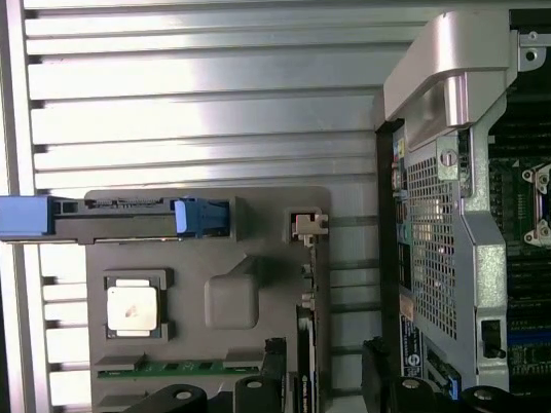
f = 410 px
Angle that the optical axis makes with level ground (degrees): 86°
